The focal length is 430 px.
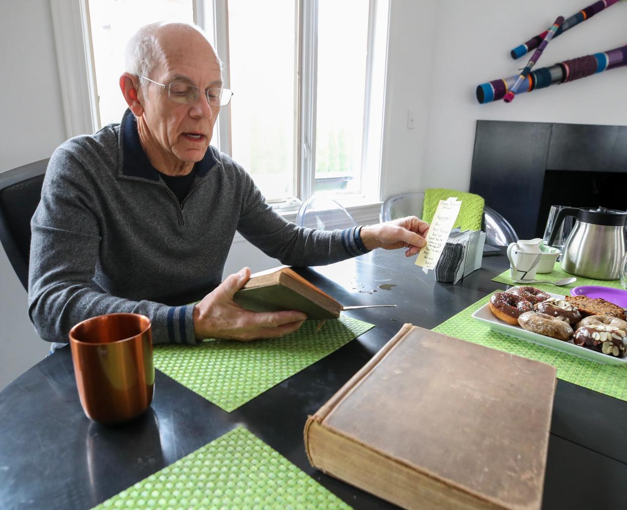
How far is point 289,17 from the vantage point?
2.39 meters

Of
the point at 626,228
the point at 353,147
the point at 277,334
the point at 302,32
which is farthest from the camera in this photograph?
the point at 353,147

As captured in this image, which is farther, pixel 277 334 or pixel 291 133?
pixel 291 133

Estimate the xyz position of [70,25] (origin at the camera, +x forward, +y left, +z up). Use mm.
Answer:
(1560, 877, 830)

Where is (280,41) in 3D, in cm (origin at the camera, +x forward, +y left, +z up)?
(240, 18, 119)

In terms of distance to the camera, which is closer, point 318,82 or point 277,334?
point 277,334

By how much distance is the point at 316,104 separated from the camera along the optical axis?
2588 millimetres

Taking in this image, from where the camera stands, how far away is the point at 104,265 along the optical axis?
112cm

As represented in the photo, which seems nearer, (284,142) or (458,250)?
(458,250)

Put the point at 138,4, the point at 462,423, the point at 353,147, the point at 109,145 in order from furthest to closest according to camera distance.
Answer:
the point at 353,147
the point at 138,4
the point at 109,145
the point at 462,423

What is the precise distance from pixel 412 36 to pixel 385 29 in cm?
27

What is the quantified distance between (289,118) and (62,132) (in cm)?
127

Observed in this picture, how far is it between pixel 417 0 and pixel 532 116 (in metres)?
1.09

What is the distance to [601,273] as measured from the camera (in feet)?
4.05

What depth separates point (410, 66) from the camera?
299cm

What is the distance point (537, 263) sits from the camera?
1184 mm

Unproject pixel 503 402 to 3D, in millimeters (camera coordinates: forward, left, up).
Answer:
(540, -238, -184)

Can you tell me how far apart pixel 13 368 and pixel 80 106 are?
1.02 metres

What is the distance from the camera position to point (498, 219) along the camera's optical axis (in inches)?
96.1

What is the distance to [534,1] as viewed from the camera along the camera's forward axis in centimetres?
270

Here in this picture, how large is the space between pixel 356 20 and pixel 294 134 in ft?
3.05

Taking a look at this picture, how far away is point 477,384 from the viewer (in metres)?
0.58

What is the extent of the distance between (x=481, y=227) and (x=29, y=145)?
2.25 m
